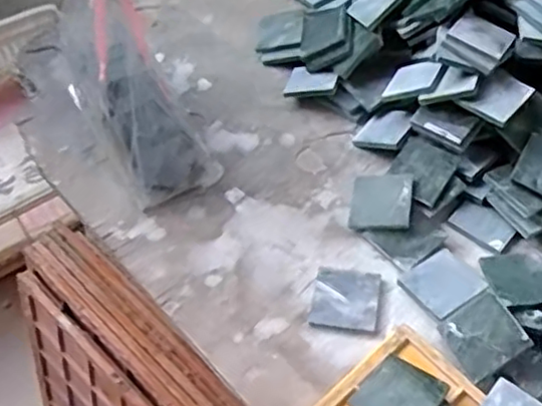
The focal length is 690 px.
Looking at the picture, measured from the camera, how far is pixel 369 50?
59.9cm

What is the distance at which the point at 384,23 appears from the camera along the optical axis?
0.60 meters

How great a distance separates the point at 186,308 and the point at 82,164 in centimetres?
16.4

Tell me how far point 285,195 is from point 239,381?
158 millimetres

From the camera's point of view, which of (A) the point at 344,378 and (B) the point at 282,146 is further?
(B) the point at 282,146

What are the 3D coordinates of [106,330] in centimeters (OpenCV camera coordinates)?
(-15.0, 11.8, 65.8)

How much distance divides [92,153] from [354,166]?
222 mm

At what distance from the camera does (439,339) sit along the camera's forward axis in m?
0.49

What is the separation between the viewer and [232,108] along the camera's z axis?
623mm

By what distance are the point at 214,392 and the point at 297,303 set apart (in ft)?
0.52

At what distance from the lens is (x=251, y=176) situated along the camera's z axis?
1.912ft

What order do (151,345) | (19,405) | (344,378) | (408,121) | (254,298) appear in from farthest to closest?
(19,405), (151,345), (408,121), (254,298), (344,378)

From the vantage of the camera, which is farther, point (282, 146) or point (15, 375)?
point (15, 375)

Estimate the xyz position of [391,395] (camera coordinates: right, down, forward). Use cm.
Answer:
(8.0, 12.6, 44.9)

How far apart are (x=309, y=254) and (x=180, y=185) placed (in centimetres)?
12.2

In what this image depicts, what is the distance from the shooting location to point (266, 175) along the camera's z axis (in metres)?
0.58

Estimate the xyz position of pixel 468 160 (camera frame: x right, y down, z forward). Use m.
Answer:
(0.165, -0.035, 0.560)

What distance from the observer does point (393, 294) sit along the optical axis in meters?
0.52

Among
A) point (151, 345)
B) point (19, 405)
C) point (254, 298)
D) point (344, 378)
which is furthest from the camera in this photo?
point (19, 405)

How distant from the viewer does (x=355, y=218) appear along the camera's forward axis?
21.45 inches

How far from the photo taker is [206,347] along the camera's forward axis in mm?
498

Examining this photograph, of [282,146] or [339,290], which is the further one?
[282,146]

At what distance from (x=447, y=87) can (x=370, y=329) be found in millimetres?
209
